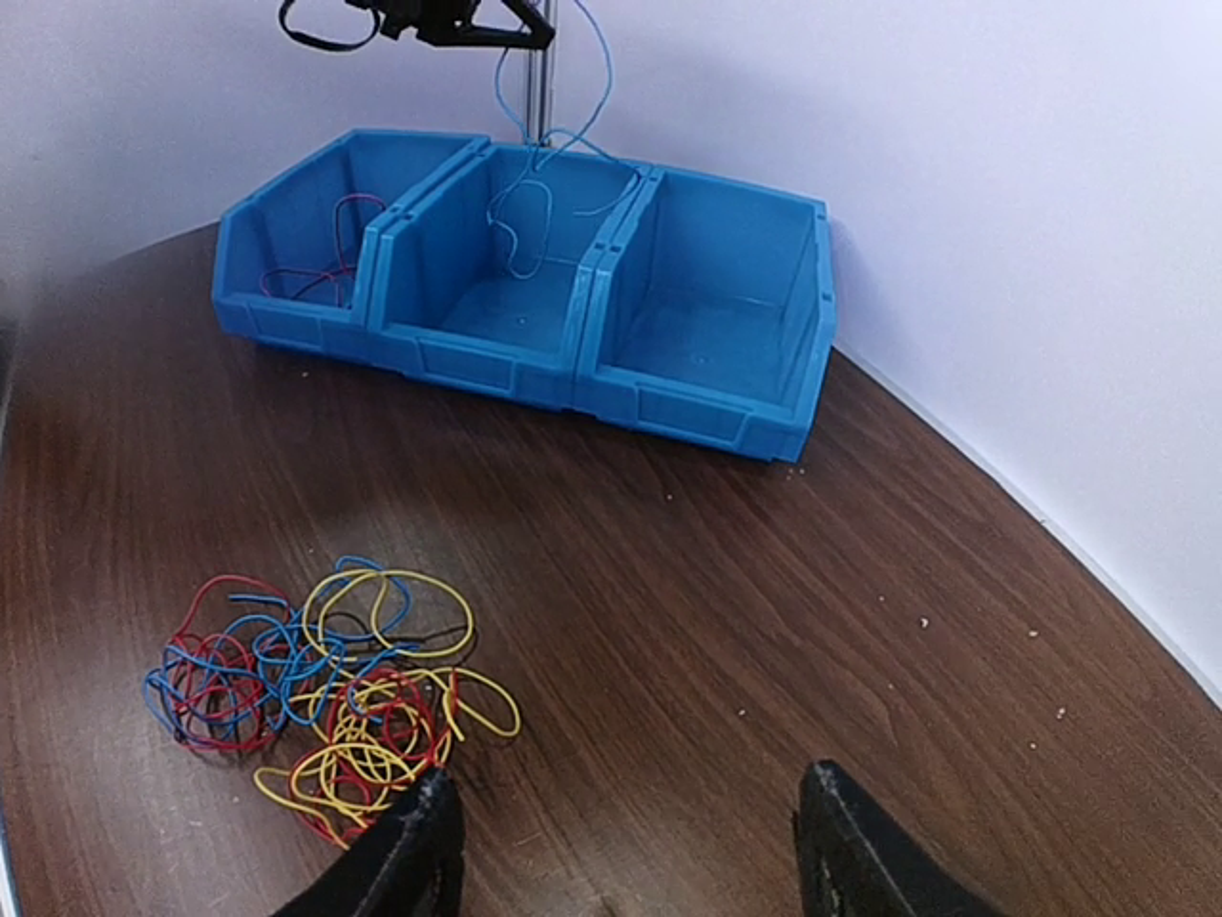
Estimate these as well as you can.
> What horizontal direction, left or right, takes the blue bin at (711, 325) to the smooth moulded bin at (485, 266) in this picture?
left
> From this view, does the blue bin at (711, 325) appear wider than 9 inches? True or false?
False.
